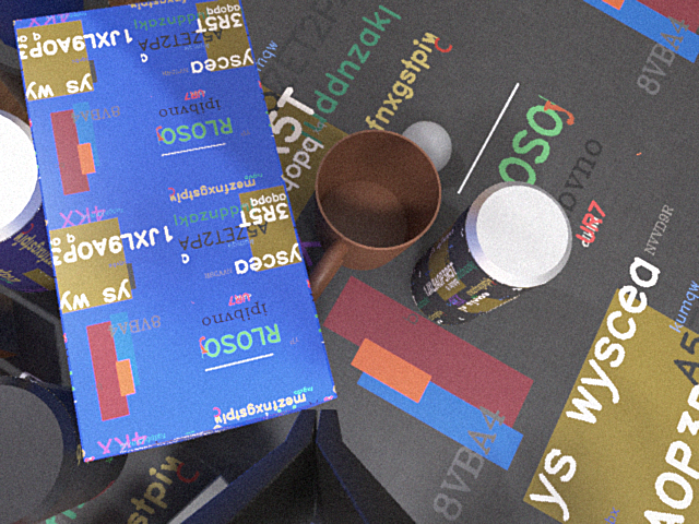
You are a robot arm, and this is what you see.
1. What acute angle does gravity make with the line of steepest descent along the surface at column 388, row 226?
90°
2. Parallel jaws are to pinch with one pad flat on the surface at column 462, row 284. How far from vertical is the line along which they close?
90°
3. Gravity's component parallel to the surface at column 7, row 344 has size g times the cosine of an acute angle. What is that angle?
0°
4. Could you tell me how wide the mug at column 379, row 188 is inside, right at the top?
7.0 centimeters
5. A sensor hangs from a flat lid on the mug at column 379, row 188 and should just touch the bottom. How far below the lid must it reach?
6.7 centimeters
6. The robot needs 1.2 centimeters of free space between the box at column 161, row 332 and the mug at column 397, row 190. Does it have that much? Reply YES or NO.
NO
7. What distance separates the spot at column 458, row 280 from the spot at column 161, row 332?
17.8 centimeters
